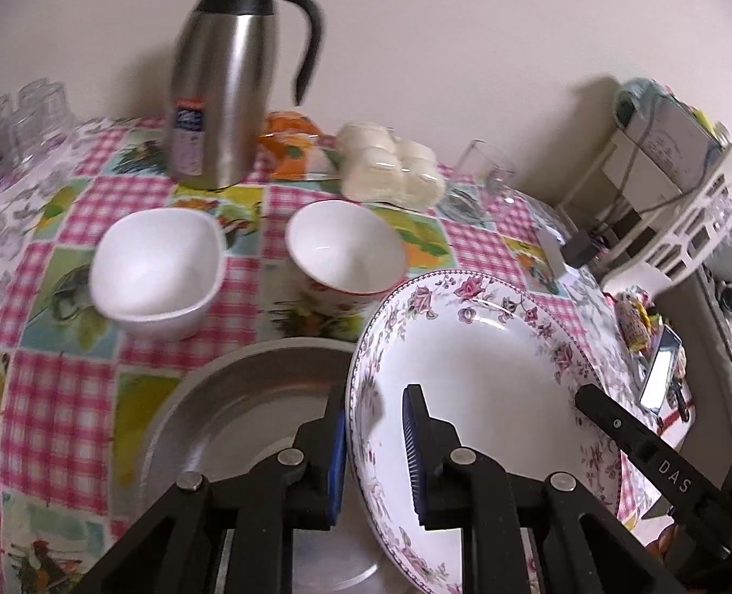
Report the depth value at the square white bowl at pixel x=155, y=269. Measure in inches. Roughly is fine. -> 11 in.
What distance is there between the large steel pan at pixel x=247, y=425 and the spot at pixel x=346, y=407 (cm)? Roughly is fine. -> 14 cm.
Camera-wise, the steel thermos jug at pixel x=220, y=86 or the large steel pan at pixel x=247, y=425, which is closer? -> The large steel pan.
